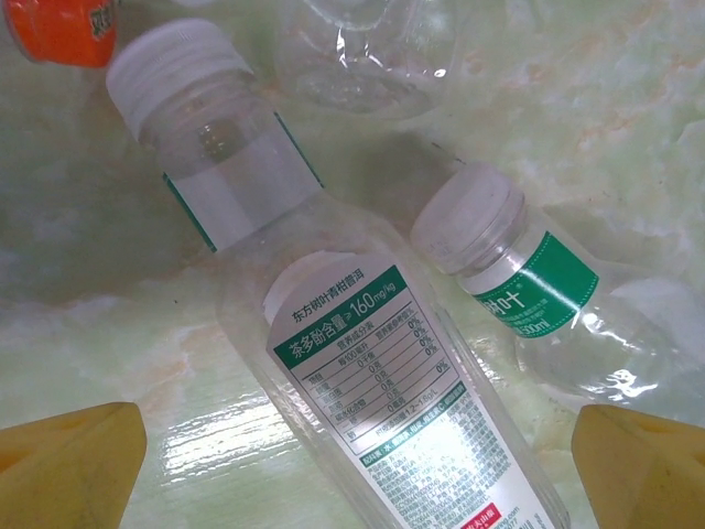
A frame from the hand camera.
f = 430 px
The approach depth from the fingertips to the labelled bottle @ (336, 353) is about 2.1 cm.
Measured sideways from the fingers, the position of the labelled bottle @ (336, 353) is 0.6 cm to the left.
